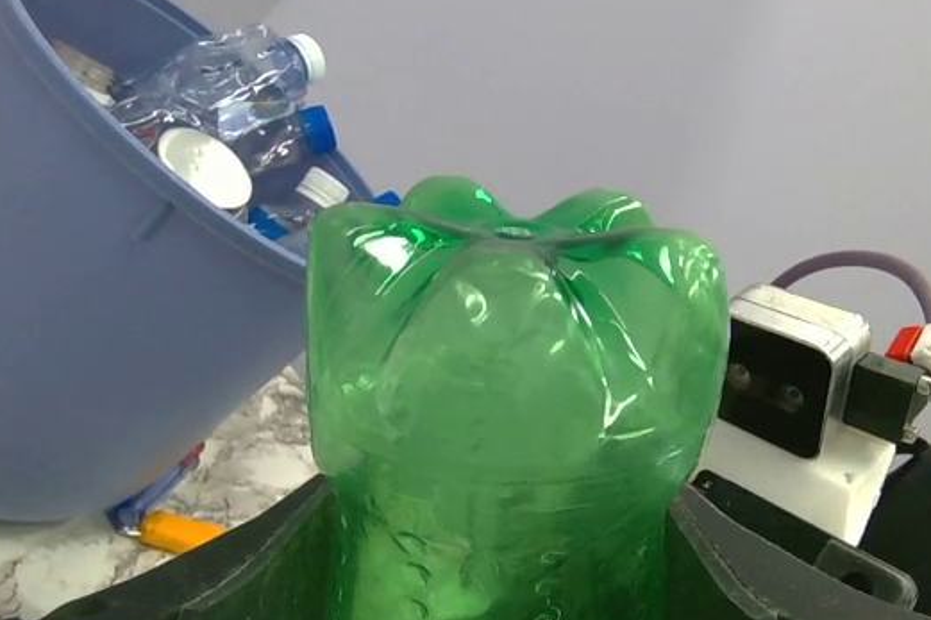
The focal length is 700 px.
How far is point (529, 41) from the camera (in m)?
0.734
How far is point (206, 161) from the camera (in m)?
0.377
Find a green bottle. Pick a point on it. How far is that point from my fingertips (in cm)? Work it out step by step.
Where the fingertips would meet: pixel (501, 478), depth: about 14.9 cm
Green bottle: pixel (517, 372), depth: about 9.3 cm
Ahead = object depth - fingertip depth = 9.3 - 14.9 = -5.6 cm
Right of the fingertips: about 0.5 cm
Down from the fingertips: about -2.1 cm
Straight-line distance = sqrt(ahead^2 + right^2 + down^2) = sqrt((-5.6)^2 + 0.5^2 + (-2.1)^2) = 6.0 cm
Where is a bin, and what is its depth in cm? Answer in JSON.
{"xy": [124, 313], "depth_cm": 32.3}
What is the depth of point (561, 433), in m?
0.096
